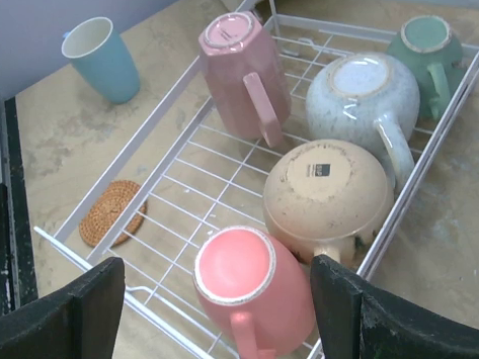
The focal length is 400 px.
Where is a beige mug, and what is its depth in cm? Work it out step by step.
Pixel: (327, 200)
Edges: (281, 159), (373, 238)
Span in pixels = sqrt((373 - 281)^2 + (238 - 159)^2) = 121 px
True span: about 9.0 cm
Depth = focal length * true span / span in pixels = 400 * 9.0 / 121 = 29.8 cm
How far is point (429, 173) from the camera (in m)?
0.408
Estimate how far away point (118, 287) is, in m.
0.141
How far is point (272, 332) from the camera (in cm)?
26.5
